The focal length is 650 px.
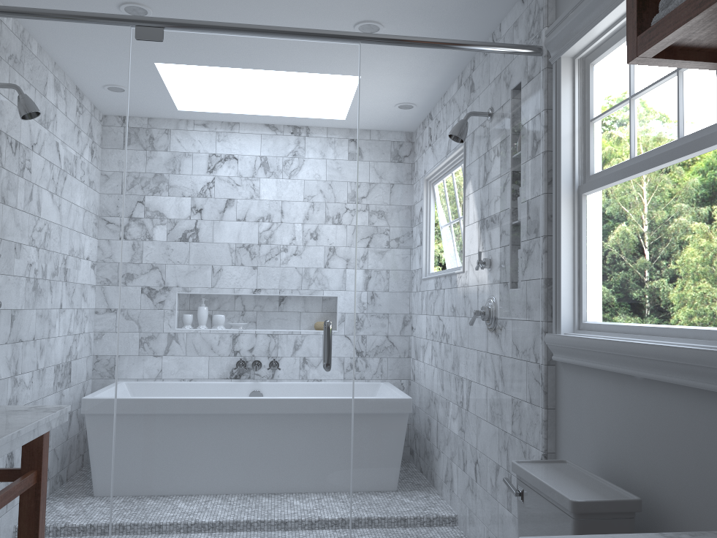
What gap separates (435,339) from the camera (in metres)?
6.13

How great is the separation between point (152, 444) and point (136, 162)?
3.24m

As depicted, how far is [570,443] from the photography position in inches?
89.7

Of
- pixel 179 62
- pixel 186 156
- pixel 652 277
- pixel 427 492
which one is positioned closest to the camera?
pixel 427 492

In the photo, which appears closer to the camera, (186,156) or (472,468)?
(472,468)

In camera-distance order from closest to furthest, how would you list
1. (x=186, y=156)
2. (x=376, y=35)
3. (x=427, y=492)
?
(x=376, y=35) < (x=427, y=492) < (x=186, y=156)

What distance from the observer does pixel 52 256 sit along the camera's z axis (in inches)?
228

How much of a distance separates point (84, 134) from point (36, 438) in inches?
216

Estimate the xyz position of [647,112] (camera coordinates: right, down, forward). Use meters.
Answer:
(5.94, -3.22, 13.28)

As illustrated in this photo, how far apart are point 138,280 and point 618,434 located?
5.40m

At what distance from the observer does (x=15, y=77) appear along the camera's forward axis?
19.9ft

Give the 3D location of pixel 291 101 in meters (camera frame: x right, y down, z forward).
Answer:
(-0.76, -1.92, 7.41)

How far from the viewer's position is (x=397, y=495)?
538 cm

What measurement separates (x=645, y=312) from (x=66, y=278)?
1047cm

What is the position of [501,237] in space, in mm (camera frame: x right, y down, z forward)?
(1280, -284, 5779)

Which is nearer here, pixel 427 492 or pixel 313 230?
pixel 427 492

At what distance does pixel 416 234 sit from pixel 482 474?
2878mm

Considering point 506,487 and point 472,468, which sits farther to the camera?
point 472,468

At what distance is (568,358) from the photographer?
7.38 ft

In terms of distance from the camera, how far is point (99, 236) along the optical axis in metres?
6.65

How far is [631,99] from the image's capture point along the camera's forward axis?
81.6 inches

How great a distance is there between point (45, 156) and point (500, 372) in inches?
180

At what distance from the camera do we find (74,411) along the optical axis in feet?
18.6
